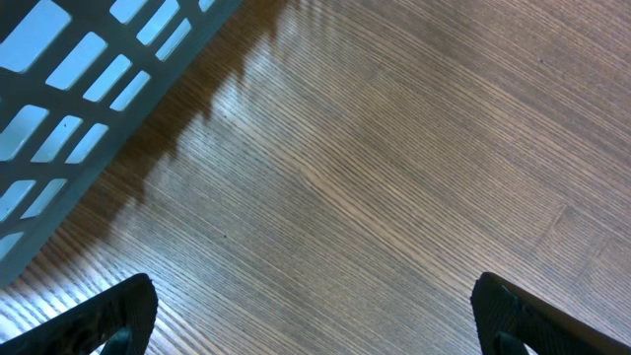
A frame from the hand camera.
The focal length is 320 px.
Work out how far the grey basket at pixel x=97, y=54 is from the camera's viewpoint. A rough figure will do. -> Around 14 cm.
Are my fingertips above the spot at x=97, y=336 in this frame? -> Yes.
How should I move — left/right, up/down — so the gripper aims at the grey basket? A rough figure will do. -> Move the gripper 9 cm to the left and 6 cm up.
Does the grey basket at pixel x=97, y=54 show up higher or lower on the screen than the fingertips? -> In the photo, the grey basket at pixel x=97, y=54 appears higher than the fingertips.
